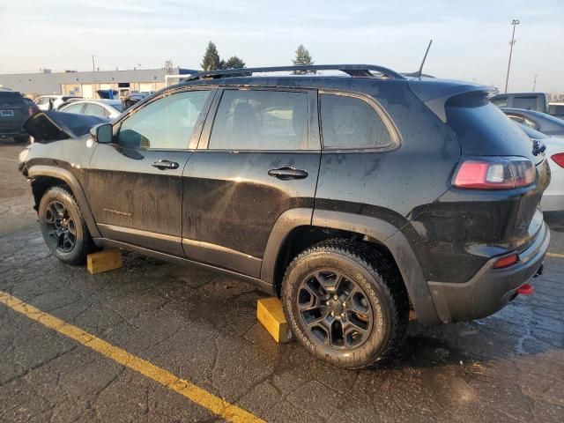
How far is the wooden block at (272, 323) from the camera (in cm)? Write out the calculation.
Edges: (264, 298), (279, 343)
Real size ≈ 34.0 cm
Apparent size = sqrt((279 - 264)^2 + (343 - 298)^2) = 47 px
Focal length ≈ 450 px
Depth = focal length * real size / apparent size = 450 * 34.0 / 47 = 325.5 cm
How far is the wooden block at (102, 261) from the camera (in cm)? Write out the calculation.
Edges: (86, 266), (122, 256)
Real size ≈ 35.0 cm
Apparent size = sqrt((122 - 86)^2 + (266 - 256)^2) = 37 px
Depth = focal length * real size / apparent size = 450 * 35.0 / 37 = 425.7 cm
